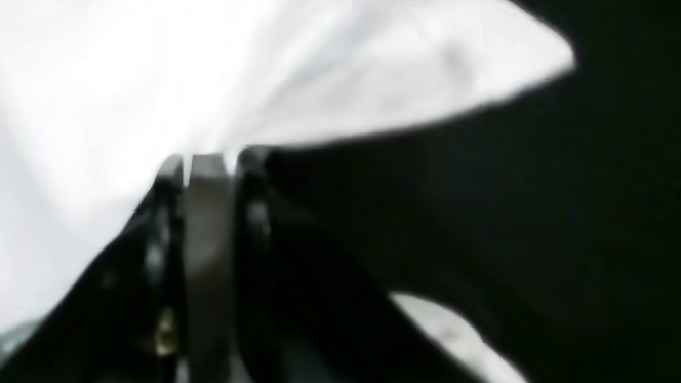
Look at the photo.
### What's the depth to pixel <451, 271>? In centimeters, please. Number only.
17

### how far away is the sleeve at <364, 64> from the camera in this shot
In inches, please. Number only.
6

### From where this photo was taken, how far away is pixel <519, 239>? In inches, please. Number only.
7

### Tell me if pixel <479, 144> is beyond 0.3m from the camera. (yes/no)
no

